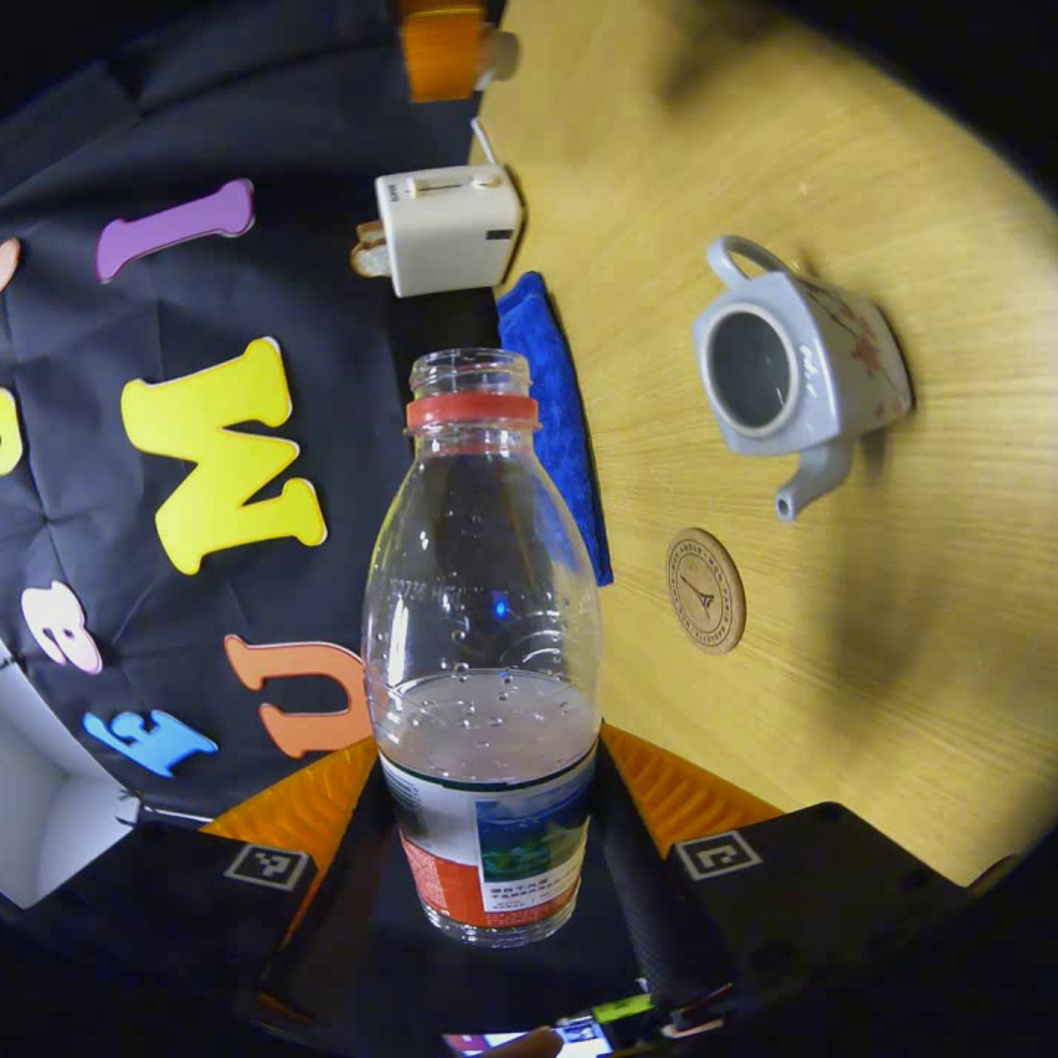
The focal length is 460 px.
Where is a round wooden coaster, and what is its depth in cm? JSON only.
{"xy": [703, 575], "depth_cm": 35.9}
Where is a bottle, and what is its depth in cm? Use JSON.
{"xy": [479, 656], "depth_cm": 9.3}
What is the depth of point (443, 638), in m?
0.093
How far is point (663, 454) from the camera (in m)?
0.370
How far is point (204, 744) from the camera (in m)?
0.692
